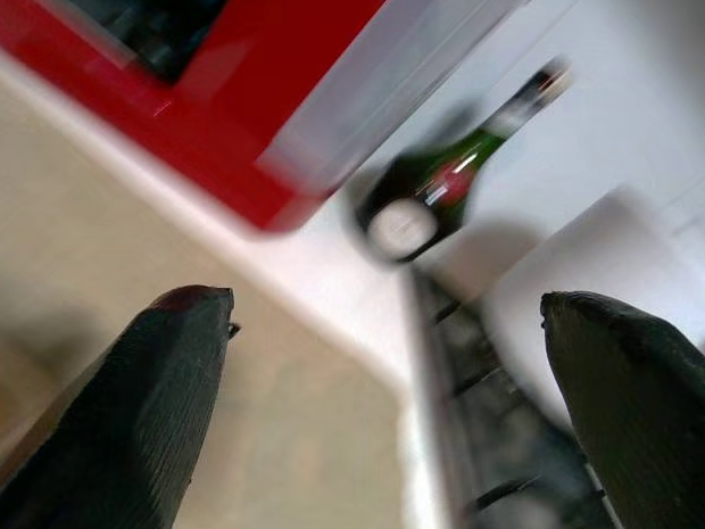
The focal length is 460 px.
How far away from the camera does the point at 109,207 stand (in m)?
0.250

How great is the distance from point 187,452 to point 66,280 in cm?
15.9

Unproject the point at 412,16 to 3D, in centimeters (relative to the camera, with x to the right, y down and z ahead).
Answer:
(3.1, -12.8, 23.4)

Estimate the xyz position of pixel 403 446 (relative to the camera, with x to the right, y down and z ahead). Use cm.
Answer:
(3.2, 11.5, 29.2)

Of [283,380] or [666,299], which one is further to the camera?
[666,299]

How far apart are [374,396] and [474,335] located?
193 mm

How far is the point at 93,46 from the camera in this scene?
0.869ft

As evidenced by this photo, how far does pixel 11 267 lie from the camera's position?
18.5 centimetres

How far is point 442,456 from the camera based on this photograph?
0.317 m

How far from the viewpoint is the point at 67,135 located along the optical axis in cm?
26.1

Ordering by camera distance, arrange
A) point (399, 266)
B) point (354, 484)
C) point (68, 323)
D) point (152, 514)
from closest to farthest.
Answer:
1. point (152, 514)
2. point (68, 323)
3. point (354, 484)
4. point (399, 266)

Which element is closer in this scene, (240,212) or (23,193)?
(23,193)

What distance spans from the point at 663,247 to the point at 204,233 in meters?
0.327

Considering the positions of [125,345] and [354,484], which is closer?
[125,345]

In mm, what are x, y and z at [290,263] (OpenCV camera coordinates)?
(-47, -1, 349)

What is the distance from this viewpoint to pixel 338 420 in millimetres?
264

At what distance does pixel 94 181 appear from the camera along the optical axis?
25.5cm

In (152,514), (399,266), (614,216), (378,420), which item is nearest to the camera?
(152,514)

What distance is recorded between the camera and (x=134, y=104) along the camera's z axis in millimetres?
272

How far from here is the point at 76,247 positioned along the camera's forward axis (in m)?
0.216

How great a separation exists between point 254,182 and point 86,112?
10.7 cm

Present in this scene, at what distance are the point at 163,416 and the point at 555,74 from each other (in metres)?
0.427

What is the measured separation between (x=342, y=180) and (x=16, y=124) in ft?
0.608
